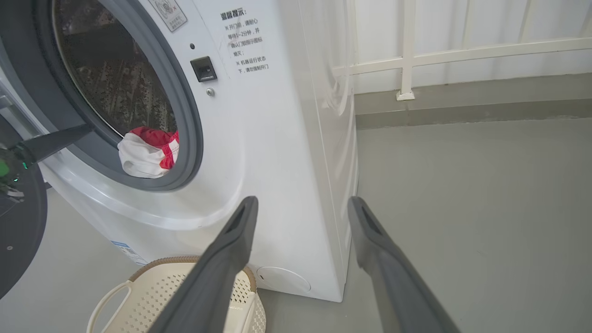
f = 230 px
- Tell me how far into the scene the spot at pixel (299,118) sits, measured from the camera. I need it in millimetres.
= 205
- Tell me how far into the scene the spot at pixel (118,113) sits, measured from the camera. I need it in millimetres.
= 467
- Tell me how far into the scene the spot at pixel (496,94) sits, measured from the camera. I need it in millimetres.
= 812
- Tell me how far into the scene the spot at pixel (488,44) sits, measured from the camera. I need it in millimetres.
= 764
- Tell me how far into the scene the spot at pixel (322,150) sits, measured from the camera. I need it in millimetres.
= 269
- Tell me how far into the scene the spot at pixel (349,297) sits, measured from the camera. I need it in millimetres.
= 438
